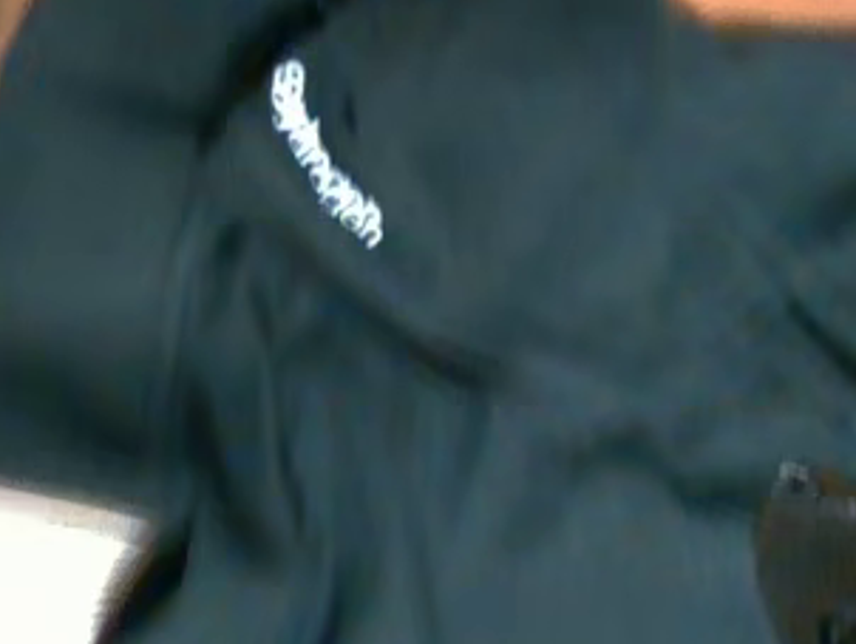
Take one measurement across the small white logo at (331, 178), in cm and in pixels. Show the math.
Actual size ≈ 5.7 cm
Edges: (274, 68), (368, 249)
Size in the image = √((368 - 274)² + (249 - 68)²) = 204 px
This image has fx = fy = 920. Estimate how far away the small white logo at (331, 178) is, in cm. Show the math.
Distance from the camera = focal length × actual size / size in the image = 920 × 5.7 / 204 = 25.7 cm
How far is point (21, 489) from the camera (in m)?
0.259
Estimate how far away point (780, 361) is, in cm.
29.3
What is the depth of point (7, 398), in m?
0.255
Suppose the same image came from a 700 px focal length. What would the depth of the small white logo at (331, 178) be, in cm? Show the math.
Distance from the camera = focal length × actual size / size in the image = 700 × 5.7 / 204 = 19.6 cm
